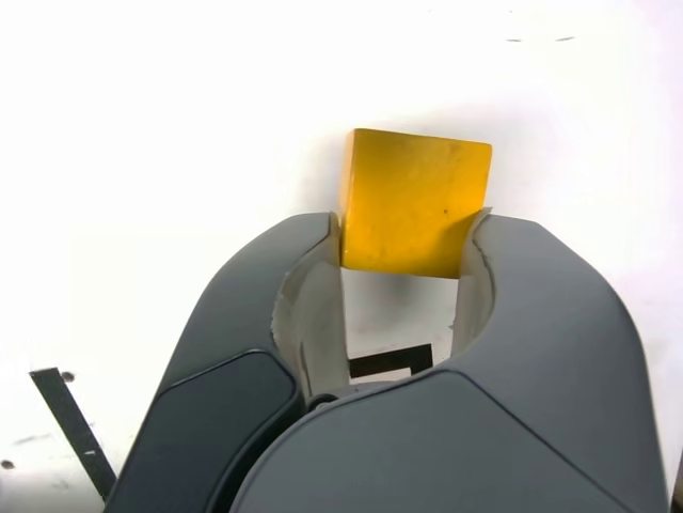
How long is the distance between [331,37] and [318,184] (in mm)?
83

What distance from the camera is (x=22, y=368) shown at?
290mm

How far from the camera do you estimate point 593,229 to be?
289 mm

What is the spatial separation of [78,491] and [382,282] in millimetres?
301

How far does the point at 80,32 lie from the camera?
219 millimetres

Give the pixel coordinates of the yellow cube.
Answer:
(414, 203)

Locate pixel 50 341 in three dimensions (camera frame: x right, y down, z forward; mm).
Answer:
(-198, 58, 284)

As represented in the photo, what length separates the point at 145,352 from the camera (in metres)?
0.294

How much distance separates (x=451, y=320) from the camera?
1.008 ft

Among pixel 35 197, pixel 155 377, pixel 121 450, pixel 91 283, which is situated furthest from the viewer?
pixel 121 450

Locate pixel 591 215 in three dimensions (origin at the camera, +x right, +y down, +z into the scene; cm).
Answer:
(17.5, -2.9, 28.5)

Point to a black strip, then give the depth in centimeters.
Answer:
(73, 429), 31.3 centimeters

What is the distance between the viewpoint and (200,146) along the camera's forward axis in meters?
0.246

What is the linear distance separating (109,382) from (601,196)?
1.214 feet

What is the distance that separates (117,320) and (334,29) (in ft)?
0.758

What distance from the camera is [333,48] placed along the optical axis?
23.3 cm

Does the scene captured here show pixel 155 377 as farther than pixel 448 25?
Yes

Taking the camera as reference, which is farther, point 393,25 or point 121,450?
point 121,450

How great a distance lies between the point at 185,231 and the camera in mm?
264
